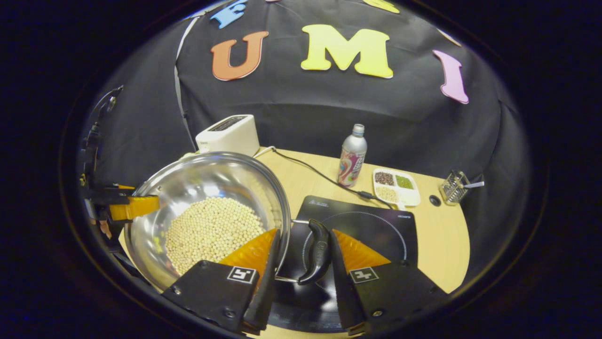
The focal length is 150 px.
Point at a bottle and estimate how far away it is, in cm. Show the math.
Location: (352, 162)
Endpoints: (341, 152), (364, 159)
Size in pixels = sqrt((364 - 341)**2 + (159 - 152)**2) = 24 px
Physical size ~ 6.4 cm
Depth = focal length * physical size / size in pixels = 150 * 6.4 / 24 = 40.0 cm
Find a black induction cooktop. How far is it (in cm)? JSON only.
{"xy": [376, 230], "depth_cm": 26.4}
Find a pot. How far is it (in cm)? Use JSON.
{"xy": [206, 179], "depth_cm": 22.7}
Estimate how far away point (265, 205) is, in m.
0.200
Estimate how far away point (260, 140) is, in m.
0.763
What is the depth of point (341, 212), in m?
0.312
